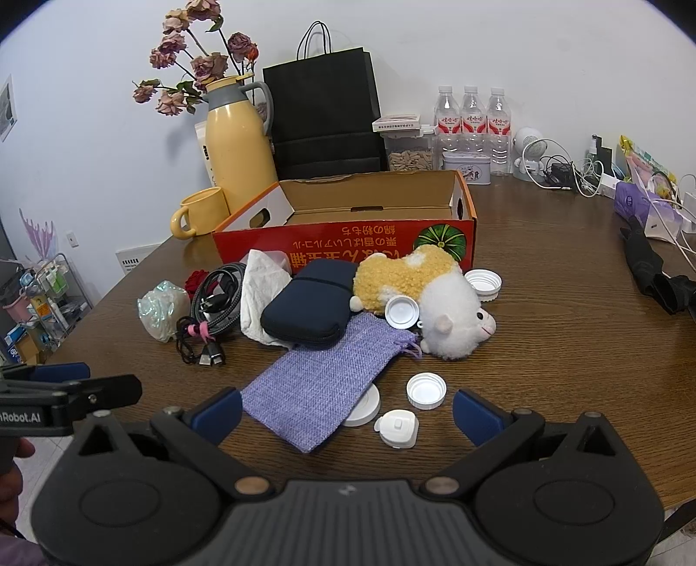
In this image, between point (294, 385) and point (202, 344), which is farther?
point (202, 344)

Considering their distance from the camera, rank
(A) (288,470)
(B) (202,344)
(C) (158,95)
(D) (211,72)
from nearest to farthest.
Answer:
(A) (288,470) < (B) (202,344) < (D) (211,72) < (C) (158,95)

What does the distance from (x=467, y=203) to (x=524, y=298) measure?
13.3 centimetres

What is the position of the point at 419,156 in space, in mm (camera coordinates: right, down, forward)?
(156, -342, 629)

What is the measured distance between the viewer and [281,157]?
2.341 feet

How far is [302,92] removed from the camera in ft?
1.986

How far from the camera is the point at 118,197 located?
100.8 centimetres

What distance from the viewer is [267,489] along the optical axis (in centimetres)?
5.5

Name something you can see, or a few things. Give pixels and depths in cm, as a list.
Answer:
- plush sheep (426,301): 26.5 cm
- white round lid (366,409): 22.6 cm
- red box (348,244): 36.1 cm
- open white cap (426,390): 23.3 cm
- white flip cap (398,429): 20.9 cm
- lilac woven drawstring bag (322,383): 25.0 cm

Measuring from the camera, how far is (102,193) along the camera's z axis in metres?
1.007

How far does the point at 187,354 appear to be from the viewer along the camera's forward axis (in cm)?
31.7

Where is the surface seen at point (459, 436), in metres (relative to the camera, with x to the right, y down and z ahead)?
(0.078, 0.085, 0.206)

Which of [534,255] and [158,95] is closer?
[534,255]

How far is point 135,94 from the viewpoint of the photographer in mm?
555

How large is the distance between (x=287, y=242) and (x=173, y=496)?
353 millimetres

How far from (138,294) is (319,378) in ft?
1.289

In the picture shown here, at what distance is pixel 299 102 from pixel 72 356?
0.682 metres

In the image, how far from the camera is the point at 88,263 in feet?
4.268
